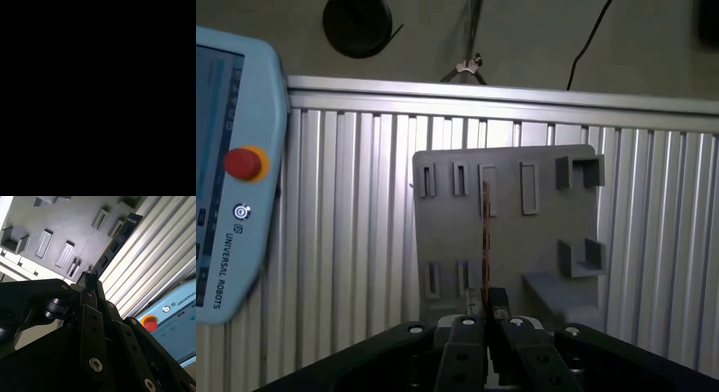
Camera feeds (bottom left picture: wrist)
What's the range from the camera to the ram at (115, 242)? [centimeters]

Close to 14.6 cm.

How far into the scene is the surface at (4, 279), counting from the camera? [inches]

Somewhere near 14.9 in.

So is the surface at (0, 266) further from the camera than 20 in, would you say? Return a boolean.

false

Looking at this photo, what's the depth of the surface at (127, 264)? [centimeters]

Approximately 36.5 cm.

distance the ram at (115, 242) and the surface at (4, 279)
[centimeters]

I get 33.1 cm.

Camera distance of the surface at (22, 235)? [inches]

Estimated at 12.5 in.

